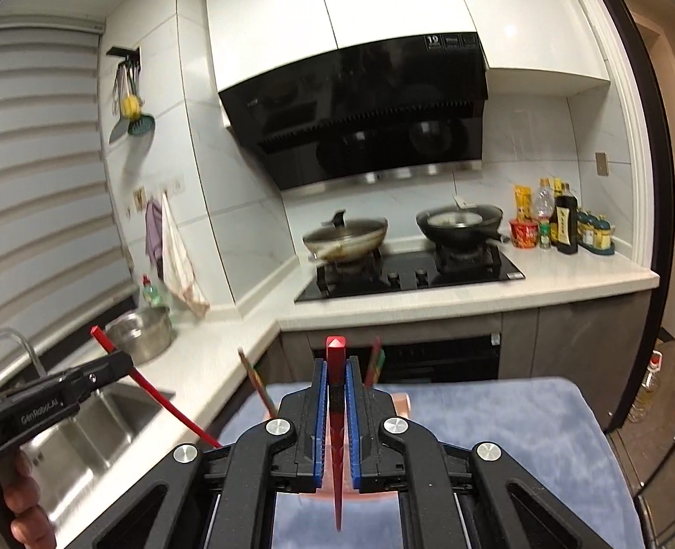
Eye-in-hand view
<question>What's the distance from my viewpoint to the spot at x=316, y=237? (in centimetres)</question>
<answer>Roughly 109.1 cm from the viewpoint.</answer>
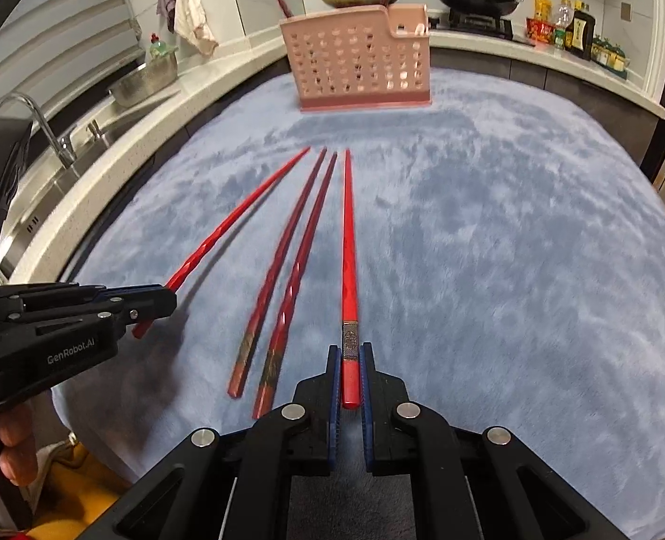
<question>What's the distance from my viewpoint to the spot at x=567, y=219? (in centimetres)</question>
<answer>Roughly 17.5 cm from the viewpoint.</answer>
